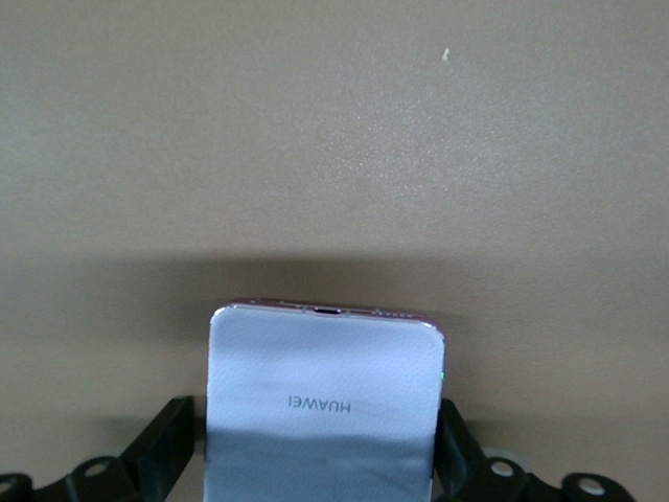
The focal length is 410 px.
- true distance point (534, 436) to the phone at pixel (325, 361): 8 centimetres
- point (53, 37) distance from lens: 13 centimetres
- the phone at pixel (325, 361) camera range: 12 centimetres
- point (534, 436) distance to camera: 14 centimetres
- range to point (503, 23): 13 centimetres
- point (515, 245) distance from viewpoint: 13 centimetres
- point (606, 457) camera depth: 14 centimetres
